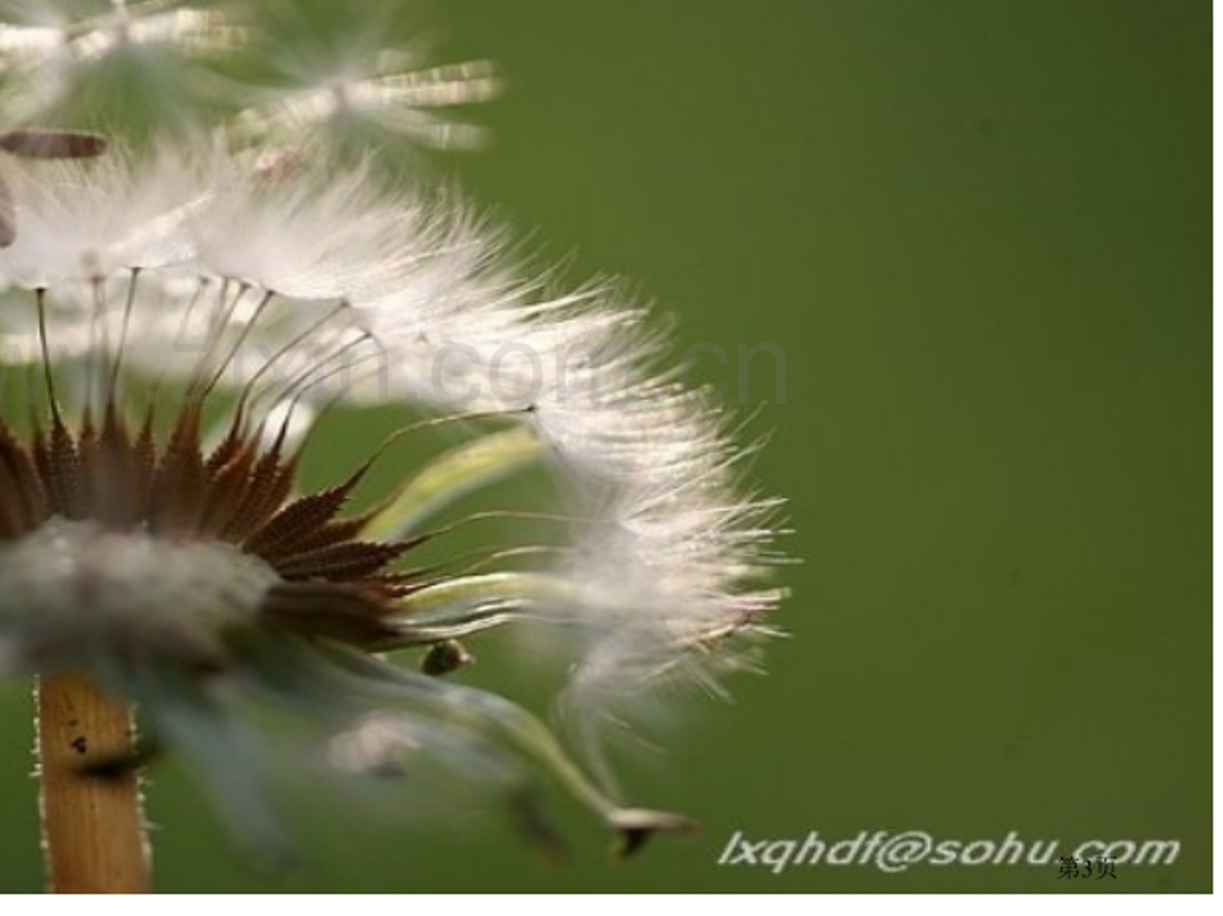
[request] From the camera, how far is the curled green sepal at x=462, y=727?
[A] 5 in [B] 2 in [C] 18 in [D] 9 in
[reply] [A]
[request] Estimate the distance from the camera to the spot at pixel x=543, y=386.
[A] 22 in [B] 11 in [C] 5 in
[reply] [C]
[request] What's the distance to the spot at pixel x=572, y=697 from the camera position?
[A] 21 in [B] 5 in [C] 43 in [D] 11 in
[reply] [B]
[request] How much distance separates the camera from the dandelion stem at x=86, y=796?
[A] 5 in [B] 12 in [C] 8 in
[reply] [A]
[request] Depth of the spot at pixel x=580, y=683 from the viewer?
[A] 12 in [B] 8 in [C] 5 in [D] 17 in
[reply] [C]
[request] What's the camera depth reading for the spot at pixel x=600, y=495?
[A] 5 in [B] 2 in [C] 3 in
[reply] [A]
